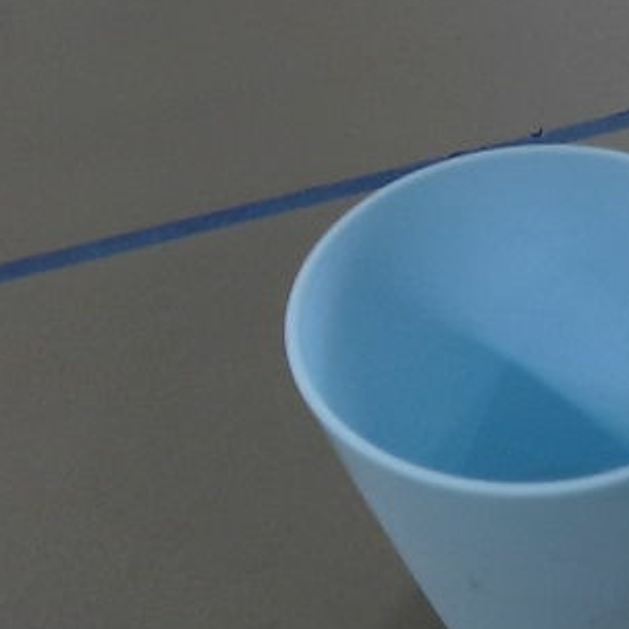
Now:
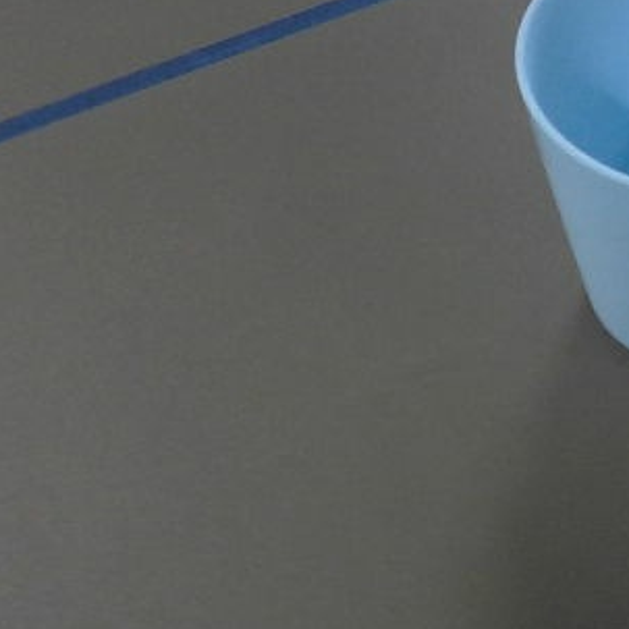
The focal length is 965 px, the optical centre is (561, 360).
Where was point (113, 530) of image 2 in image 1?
out of view
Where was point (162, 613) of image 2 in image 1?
out of view
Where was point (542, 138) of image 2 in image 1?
moved
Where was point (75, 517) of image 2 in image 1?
out of view
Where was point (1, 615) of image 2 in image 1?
out of view
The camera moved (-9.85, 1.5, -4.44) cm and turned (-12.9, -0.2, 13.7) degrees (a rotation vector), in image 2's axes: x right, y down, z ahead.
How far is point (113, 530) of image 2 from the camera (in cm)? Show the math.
Same point in image 1: out of view, so can't triangulate
Estimated depth: about 27.8 cm
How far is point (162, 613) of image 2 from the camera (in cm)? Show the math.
Same point in image 1: out of view, so can't triangulate
Estimated depth: about 26.3 cm
